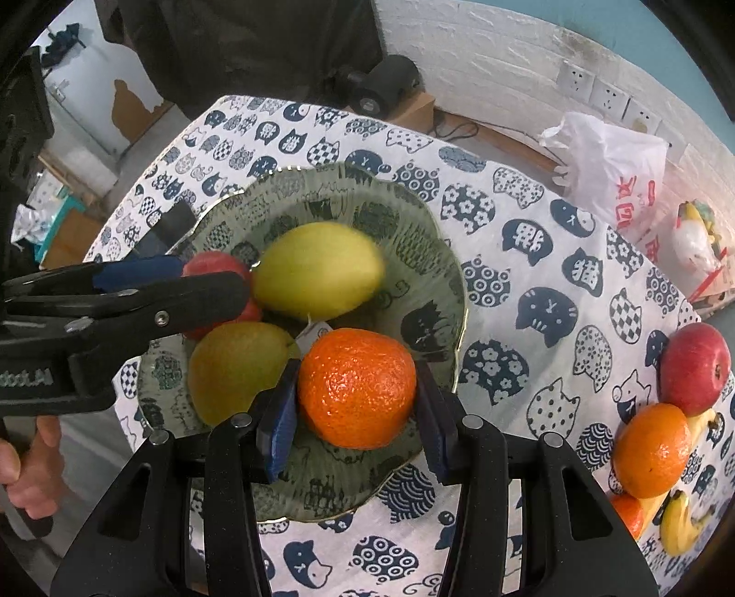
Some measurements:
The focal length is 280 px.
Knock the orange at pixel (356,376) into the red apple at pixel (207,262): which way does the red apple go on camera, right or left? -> Left.
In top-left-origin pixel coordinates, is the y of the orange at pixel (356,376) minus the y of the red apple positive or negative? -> Positive.
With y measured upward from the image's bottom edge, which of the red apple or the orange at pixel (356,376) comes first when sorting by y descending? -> The red apple.
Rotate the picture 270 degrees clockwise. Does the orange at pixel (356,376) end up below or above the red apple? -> Above.
